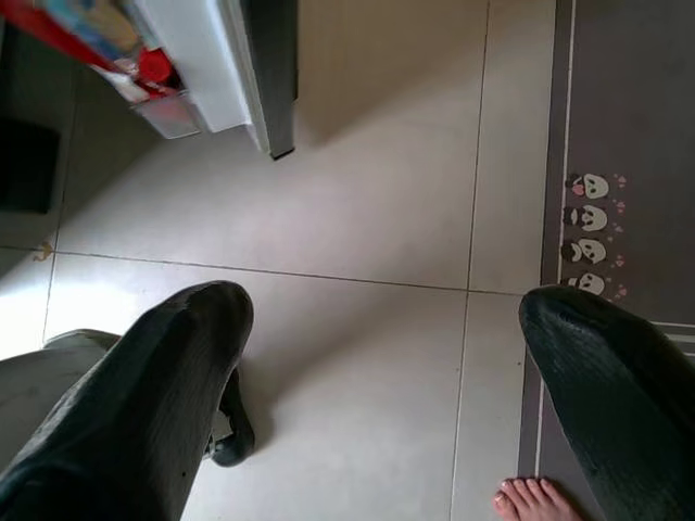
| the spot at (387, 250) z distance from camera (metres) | 0.67 |
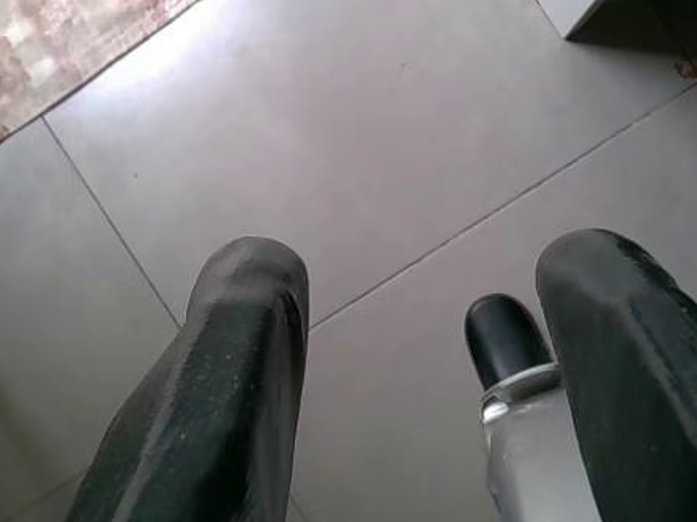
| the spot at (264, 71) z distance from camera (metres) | 0.67 |
